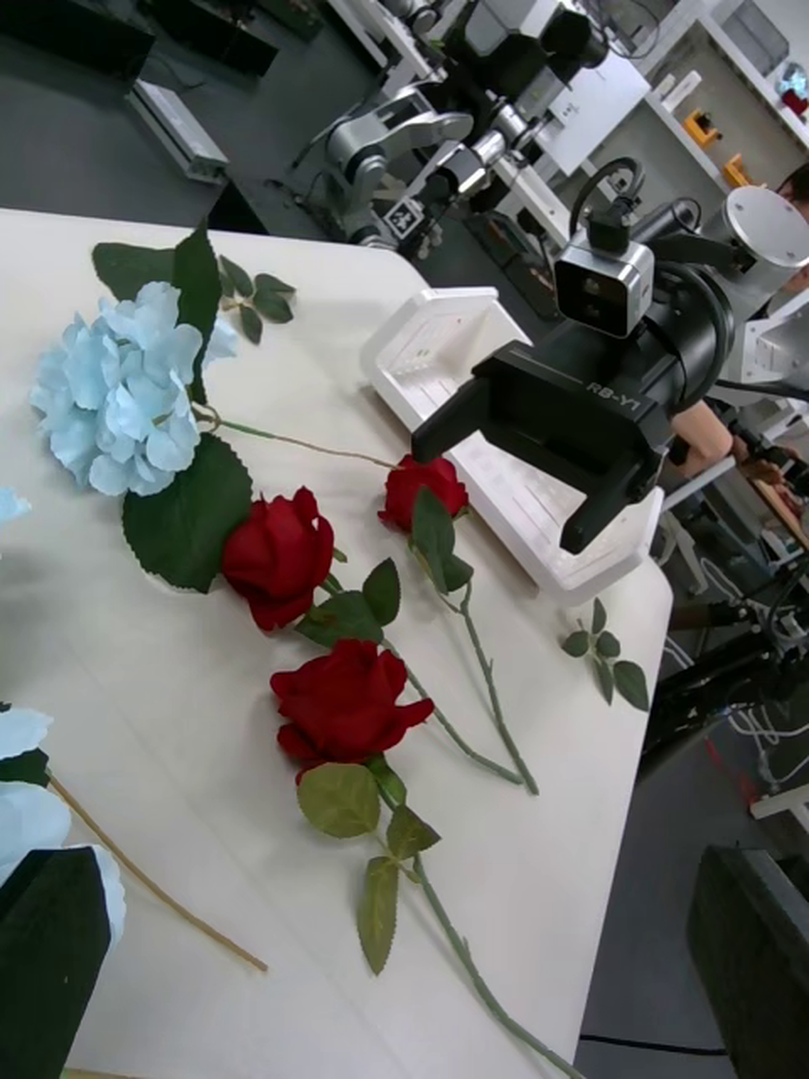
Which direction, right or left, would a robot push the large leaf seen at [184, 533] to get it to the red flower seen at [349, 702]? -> right
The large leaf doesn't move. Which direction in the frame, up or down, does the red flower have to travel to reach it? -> up
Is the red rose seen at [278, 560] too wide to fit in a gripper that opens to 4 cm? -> yes
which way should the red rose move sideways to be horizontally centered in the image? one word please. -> right
